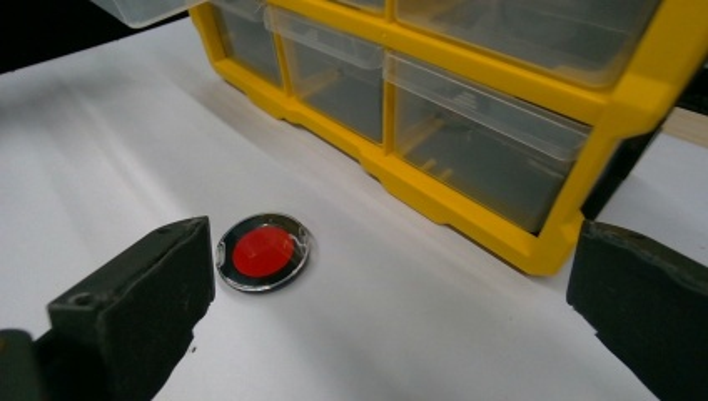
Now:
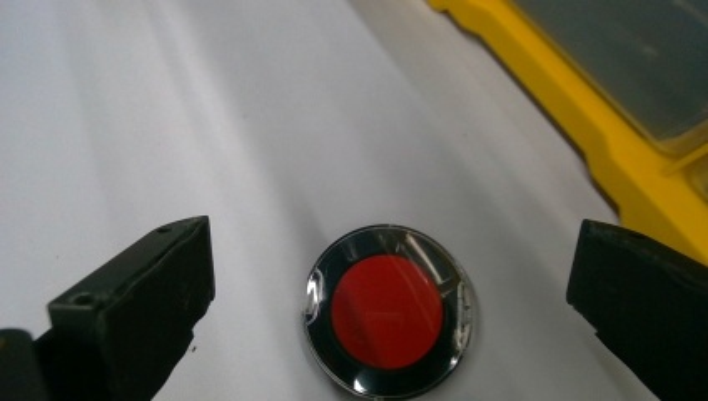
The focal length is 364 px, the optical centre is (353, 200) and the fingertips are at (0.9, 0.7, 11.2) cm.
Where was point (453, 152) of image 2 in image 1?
[295, 178]
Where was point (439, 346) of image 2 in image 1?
[293, 257]
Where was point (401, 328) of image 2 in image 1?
[271, 255]
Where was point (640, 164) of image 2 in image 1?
[375, 154]
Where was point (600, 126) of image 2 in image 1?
[354, 143]
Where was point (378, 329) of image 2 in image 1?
[259, 259]
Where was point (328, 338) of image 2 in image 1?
[232, 271]
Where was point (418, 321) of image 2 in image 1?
[280, 251]
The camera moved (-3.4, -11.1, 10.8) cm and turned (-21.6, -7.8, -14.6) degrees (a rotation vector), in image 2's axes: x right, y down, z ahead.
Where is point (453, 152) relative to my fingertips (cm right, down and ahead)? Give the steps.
In image 1: (295, 178)
Lens distortion: small
With the camera's turn undone = (295, 178) rotated by (21.6, 7.8, 14.6) degrees = (368, 23)
Disparity in y = 23 - 152 = -129 px
Pixels from centre = 23 - 200 = -177 px
Depth = (focal length * move down - pixels from centre * move ahead) / disparity = (364 * (-11.1) - (-177) * 10.8) / (-129) = (-4040.4 - (-1911.6)) / (-129) = -2128.8 / (-129) = 16.5 cm
Right of the camera = (x - centre x) * depth / focal length = (453 - 353) * 16.5 / 364 = 4.5 cm
Down from the camera = (y - centre y) * depth / focal length = (152 - 200) * 16.5 / 364 = -2.2 cm
Offset = (right, down, depth) - fingertips = (4.5, -2.2, 16.5) - (0.9, 0.7, 11.2) = (3.6, -2.9, 5.3) cm
Between the fingers? no
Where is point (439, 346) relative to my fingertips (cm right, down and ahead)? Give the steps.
In image 1: (293, 257)
Lens distortion: small
With the camera's turn undone = (293, 257) rotated by (21.6, 7.8, 14.6) degrees = (348, 109)
Disparity in y = 109 - 346 = -237 px
Pixels from centre = 109 - 200 = -91 px
Depth = (focal length * move down - pixels from centre * move ahead) / disparity = (364 * (-11.1) - (-91) * 10.8) / (-237) = (-4040.4 - (-982.8)) / (-237) = -3057.6 / (-237) = 12.9 cm
Right of the camera = (x - centre x) * depth / focal length = (439 - 353) * 12.9 / 364 = 3.0 cm
Down from the camera = (y - centre y) * depth / focal length = (346 - 200) * 12.9 / 364 = 5.2 cm
Offset = (right, down, depth) - fingertips = (3.0, 5.2, 12.9) - (0.9, 0.7, 11.2) = (2.1, 4.5, 1.7) cm
Between the fingers? no
